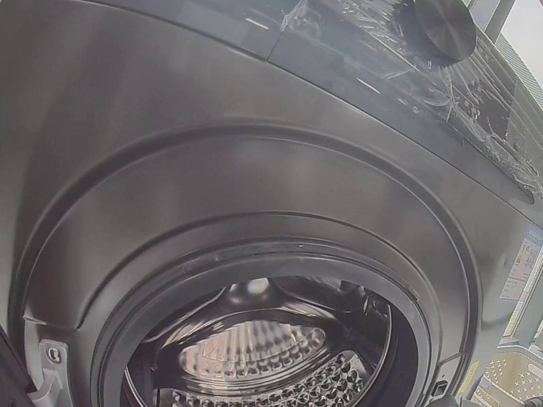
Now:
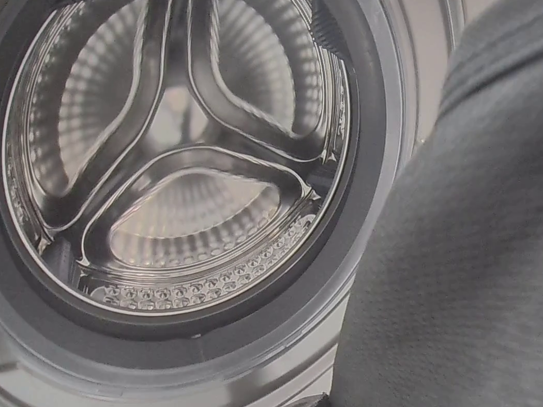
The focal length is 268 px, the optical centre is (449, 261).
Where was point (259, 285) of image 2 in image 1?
out of view
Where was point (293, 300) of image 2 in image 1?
out of view
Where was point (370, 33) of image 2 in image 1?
[407, 320]
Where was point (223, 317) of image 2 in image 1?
out of view
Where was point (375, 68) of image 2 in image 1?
[410, 333]
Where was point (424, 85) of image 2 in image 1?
[445, 330]
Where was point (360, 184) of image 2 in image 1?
[396, 387]
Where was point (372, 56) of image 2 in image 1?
[408, 327]
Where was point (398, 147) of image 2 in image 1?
[424, 372]
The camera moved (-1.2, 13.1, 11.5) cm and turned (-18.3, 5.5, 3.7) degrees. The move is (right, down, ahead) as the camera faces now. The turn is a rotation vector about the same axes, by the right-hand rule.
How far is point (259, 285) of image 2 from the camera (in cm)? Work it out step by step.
Match in image 1: out of view, so can't triangulate
Depth ≈ 24.1 cm
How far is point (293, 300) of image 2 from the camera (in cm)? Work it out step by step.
Match in image 1: out of view, so can't triangulate
Depth ≈ 22.8 cm
